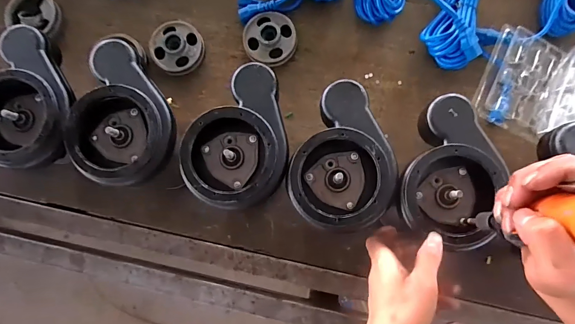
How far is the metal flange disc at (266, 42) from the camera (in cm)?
55.9
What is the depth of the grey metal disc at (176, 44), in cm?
56.5
